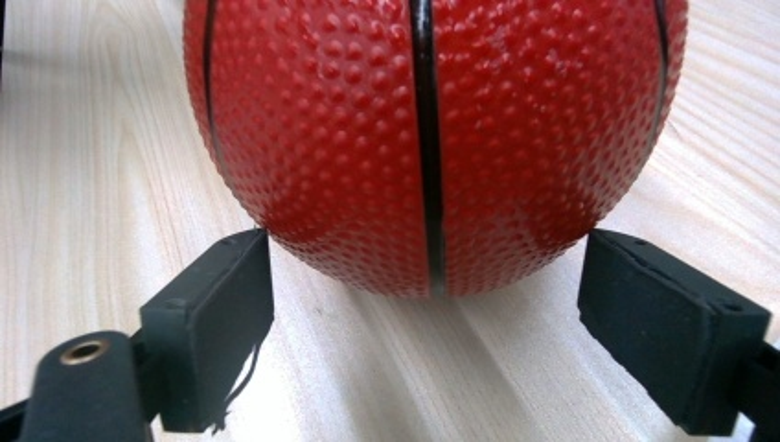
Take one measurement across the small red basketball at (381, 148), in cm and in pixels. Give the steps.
Real span ≈ 9.4 cm
Edge pixels: (208, 148), (650, 148)
Span in the image = 650 − 208 = 442 px
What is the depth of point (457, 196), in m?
0.064
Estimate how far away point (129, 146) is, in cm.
20.8
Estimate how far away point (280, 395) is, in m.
0.134
